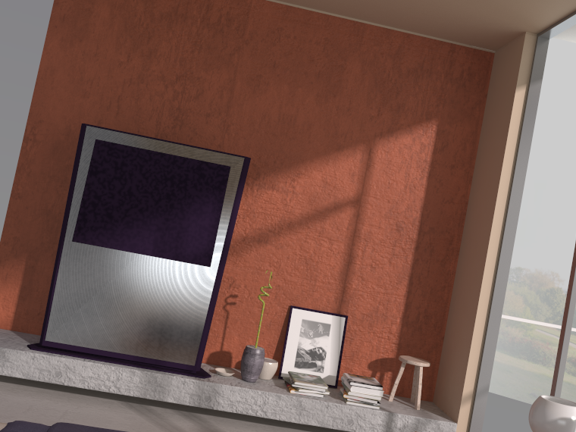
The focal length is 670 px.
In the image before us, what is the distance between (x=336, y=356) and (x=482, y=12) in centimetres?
277

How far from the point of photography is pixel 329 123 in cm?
531

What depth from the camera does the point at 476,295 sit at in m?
4.87

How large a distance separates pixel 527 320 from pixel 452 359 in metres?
0.65

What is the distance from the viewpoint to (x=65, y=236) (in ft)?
15.4

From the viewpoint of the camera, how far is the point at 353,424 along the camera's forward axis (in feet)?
15.5

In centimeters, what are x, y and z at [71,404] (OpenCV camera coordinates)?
(-141, 123, 450)

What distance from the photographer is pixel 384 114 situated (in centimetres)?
535

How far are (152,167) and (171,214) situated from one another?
0.36 m

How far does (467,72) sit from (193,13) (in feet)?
7.37

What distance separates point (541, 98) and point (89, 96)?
63.1ft

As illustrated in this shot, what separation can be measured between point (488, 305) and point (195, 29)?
3.05 metres

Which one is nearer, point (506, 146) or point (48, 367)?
point (48, 367)

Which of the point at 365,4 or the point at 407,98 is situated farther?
the point at 407,98

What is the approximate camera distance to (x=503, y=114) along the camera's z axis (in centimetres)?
500

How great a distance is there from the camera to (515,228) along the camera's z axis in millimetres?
4808

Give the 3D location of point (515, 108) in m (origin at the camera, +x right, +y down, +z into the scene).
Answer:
(1.67, -0.79, 4.85)

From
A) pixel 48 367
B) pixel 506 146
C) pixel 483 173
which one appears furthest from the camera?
pixel 483 173

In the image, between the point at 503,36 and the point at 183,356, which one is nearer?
the point at 183,356

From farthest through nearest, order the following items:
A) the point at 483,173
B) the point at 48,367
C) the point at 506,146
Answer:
the point at 483,173 > the point at 506,146 > the point at 48,367

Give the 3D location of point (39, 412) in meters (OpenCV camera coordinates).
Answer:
(-1.52, 1.20, 4.22)

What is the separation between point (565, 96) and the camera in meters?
21.1

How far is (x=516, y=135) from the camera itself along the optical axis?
15.9ft
